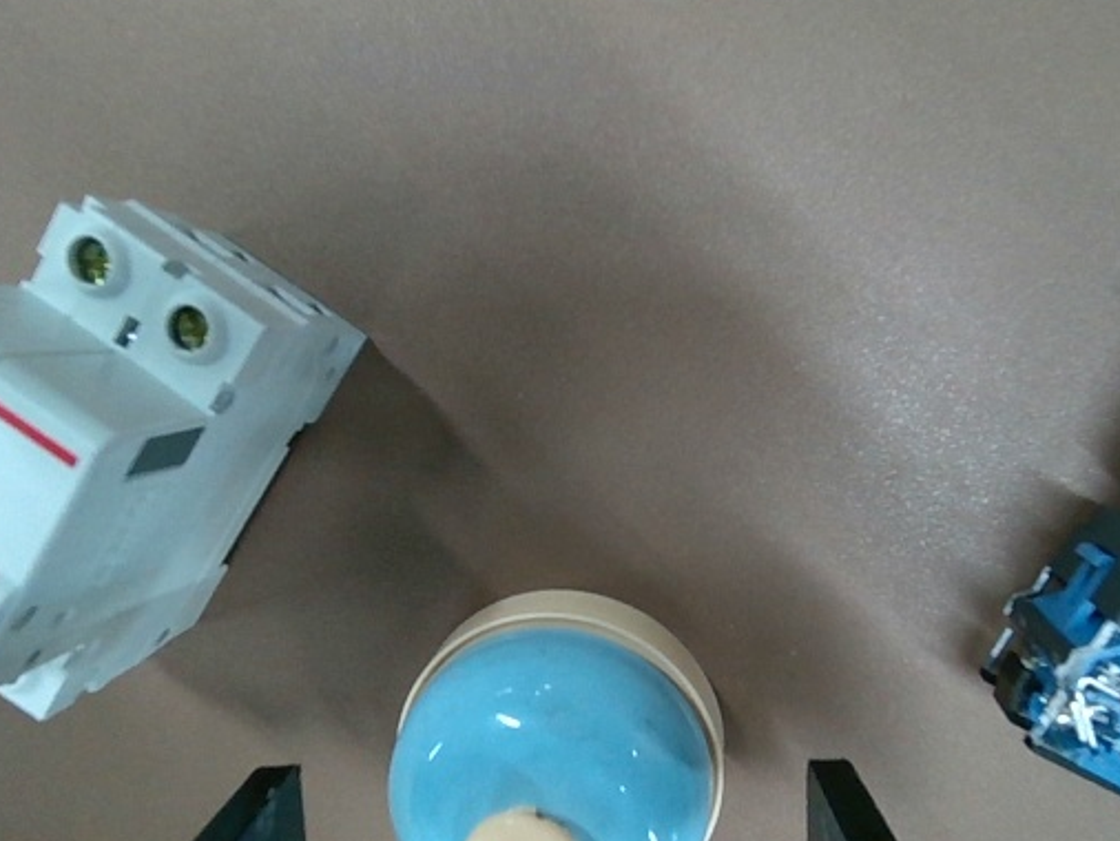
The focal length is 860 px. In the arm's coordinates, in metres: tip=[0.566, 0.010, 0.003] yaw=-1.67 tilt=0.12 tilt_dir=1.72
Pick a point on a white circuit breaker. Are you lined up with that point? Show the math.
White circuit breaker: at (102, 412)
Where the gripper would land: (555, 777)
Offset right in the picture ≈ -0.049 m
Offset up in the picture ≈ 0.075 m
Picture right, in the arm's axes = (cos(yaw), sin(yaw)) = (cos(-1.67), sin(-1.67)) = (-0.099, -0.995)
Picture up, in the arm's axes = (-sin(yaw), cos(yaw)) = (0.995, -0.099)
Move = offset right × picture right + offset up × picture up = -0.049 × (-0.099, -0.995) + 0.075 × (0.995, -0.099) = (0.079, 0.041) m
New position = tip + move = (0.566, 0.010) + (0.079, 0.041) = (0.645, 0.051) m
Distance to move = √(0.079² + 0.041²) = 0.089 m
Lined up (within 0.02 m)? 0.089 ≥ 0.02, so no
